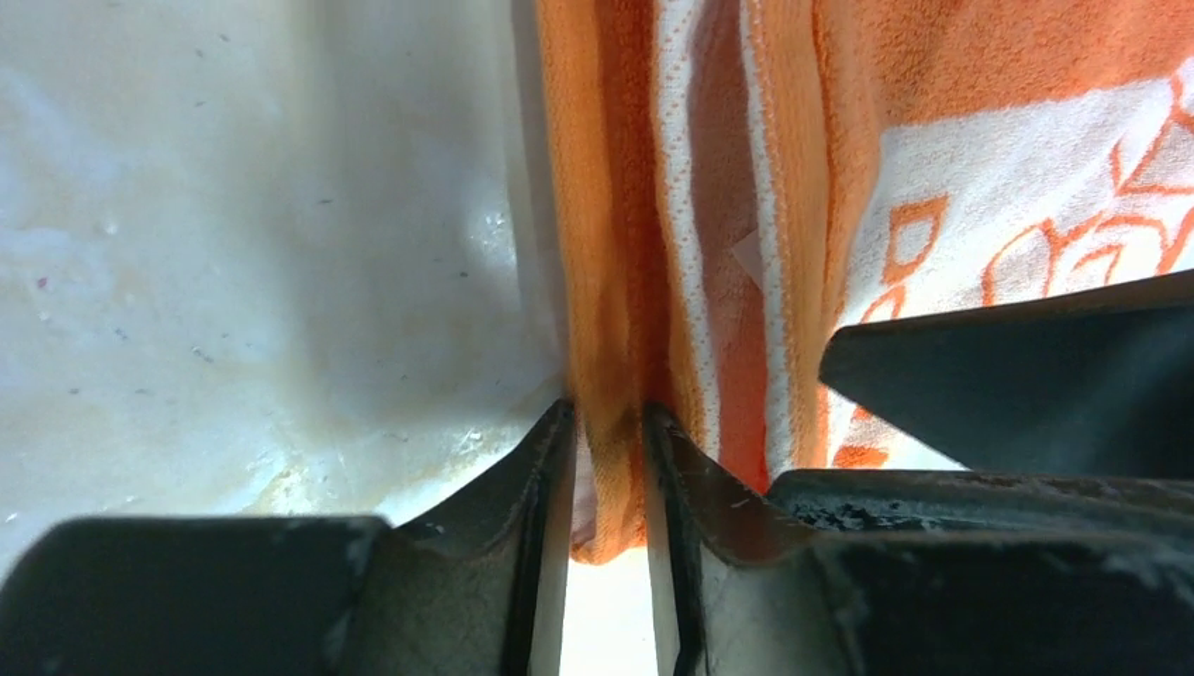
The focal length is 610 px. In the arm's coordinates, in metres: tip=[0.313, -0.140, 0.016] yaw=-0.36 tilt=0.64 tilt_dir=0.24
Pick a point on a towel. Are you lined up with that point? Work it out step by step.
Towel: at (839, 162)
Spot straight below the gripper: (607, 417)
Offset right in the picture: about 0.065 m
Offset up in the picture: about 0.054 m
Picture right, in the arm's axes = (cos(yaw), sin(yaw)) = (cos(-0.36), sin(-0.36)) = (0.936, -0.352)
Picture up, in the arm's axes = (-sin(yaw), cos(yaw)) = (0.352, 0.936)
Move = offset right * picture right + offset up * picture up = 0.065 * (0.936, -0.352) + 0.054 * (0.352, 0.936) = (0.080, 0.028) m
Goal = tip + move = (0.313, -0.140) + (0.080, 0.028) = (0.393, -0.112) m
Distance to move = sqrt(0.080^2 + 0.028^2) = 0.085 m
Lined up (within 0.02 m)? 0.085 >= 0.02, so no
